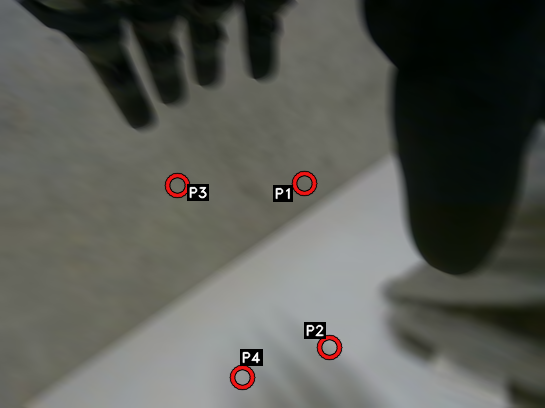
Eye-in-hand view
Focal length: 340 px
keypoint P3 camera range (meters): 0.620
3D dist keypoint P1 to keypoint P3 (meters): 0.267
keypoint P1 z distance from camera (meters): 0.718
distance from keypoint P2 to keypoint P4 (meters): 0.093
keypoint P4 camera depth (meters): 0.322
